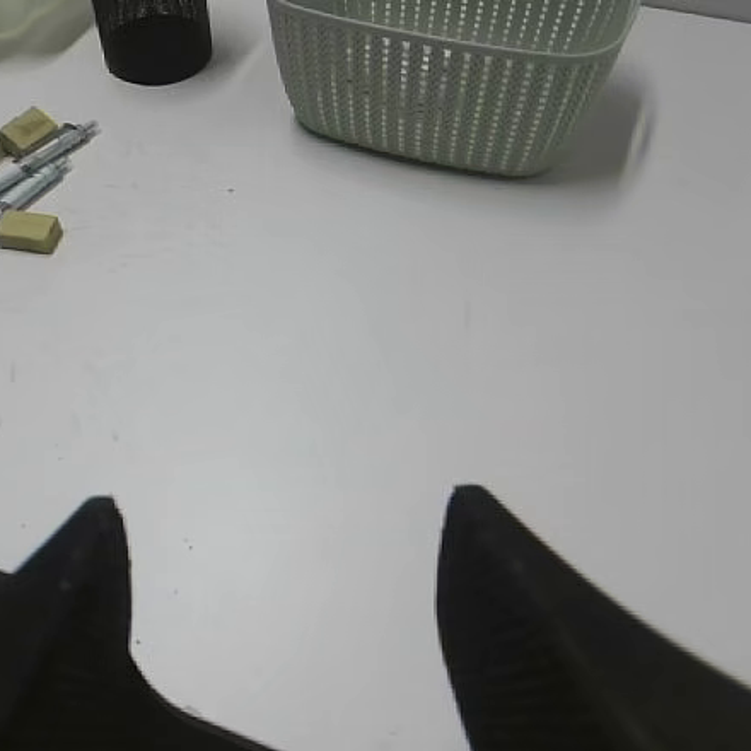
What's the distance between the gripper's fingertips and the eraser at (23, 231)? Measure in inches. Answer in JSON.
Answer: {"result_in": 16.2}
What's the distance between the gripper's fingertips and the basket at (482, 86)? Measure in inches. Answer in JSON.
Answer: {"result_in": 15.6}
